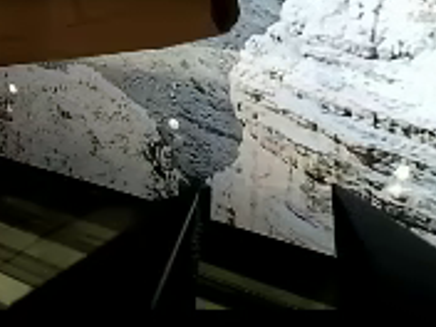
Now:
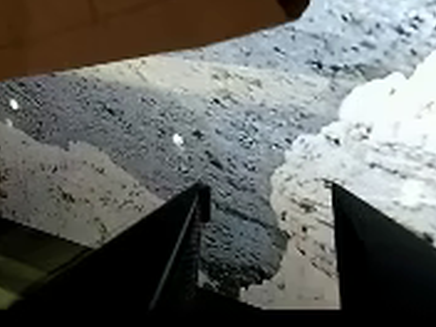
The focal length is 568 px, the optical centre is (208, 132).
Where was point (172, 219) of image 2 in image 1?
on the gripper
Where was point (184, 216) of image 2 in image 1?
on the gripper
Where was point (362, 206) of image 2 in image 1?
on the gripper
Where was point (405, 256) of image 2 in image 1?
on the gripper
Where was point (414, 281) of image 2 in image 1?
on the gripper
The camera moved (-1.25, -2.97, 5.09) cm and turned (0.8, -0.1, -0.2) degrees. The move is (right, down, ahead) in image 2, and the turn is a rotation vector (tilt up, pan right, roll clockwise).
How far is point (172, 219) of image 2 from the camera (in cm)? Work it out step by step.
In image 1: it moves with the camera, so can't triangulate
Depth ~ 13.8 cm
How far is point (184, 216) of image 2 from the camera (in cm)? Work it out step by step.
In image 1: it moves with the camera, so can't triangulate
Depth ~ 14.0 cm
